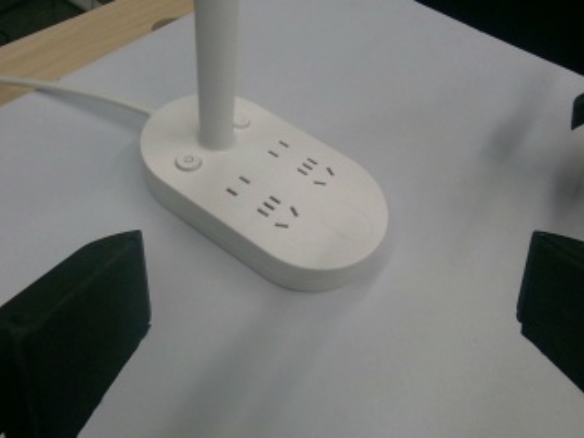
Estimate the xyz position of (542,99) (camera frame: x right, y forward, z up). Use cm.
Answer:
(26.7, 41.6, 12.7)

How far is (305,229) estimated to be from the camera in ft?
0.789

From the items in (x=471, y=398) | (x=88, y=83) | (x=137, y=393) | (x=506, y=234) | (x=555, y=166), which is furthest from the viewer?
(x=555, y=166)

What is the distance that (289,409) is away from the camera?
0.210m

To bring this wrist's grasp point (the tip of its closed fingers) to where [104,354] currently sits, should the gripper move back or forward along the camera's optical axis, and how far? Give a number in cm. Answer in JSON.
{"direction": "back", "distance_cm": 4.1}

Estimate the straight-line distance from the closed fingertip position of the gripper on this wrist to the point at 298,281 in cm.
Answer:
13.0

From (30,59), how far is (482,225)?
42.6 cm

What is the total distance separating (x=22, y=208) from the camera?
255mm

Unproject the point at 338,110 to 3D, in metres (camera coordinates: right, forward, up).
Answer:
(0.042, 0.357, 0.098)

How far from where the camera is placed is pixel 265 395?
0.213 meters

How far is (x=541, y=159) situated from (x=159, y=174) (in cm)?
33.2

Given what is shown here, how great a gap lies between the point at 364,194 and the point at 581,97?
17.9 cm

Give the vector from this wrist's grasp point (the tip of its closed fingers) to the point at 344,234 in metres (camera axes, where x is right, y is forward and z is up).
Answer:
(0.021, 0.128, -0.002)

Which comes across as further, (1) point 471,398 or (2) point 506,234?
(2) point 506,234

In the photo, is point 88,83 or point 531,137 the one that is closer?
point 88,83

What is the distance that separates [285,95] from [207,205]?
6.41 inches

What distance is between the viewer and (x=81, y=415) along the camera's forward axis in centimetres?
6.7

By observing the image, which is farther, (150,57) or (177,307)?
(150,57)

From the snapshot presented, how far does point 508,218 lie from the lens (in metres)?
0.312

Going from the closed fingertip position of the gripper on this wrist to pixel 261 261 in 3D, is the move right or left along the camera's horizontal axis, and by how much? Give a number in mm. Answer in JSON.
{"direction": "left", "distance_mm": 29}

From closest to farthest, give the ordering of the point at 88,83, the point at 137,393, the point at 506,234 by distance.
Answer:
1. the point at 137,393
2. the point at 506,234
3. the point at 88,83

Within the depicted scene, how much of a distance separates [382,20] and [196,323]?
0.406m

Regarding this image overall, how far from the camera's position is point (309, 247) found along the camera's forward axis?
0.233 metres

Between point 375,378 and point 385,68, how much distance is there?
31.0 centimetres

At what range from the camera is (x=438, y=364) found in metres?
0.236

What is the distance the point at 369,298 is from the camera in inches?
10.02

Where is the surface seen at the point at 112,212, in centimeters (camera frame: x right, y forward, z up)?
(-11.9, 26.3, 0.4)
